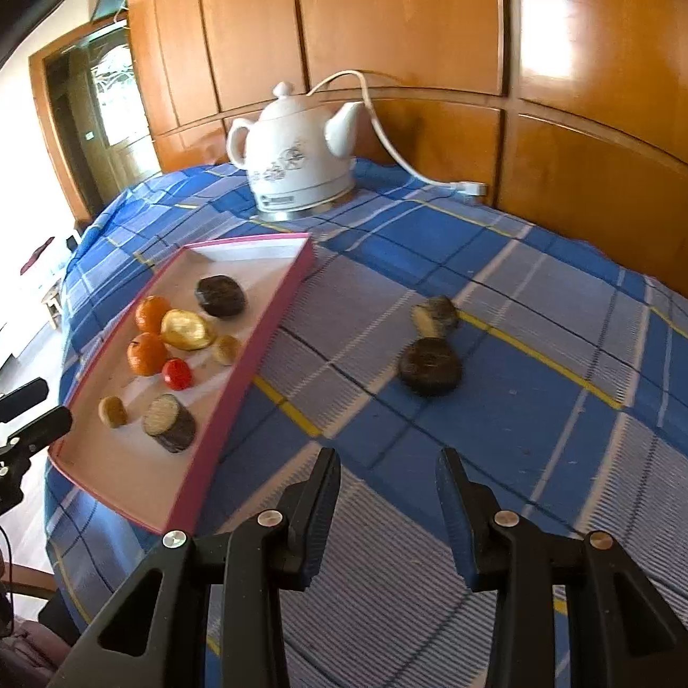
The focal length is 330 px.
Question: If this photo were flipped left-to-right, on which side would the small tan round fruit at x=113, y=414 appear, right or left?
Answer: right

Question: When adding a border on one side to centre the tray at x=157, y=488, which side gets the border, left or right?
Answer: left

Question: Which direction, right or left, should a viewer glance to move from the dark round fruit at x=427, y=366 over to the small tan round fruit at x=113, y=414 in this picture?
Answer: left

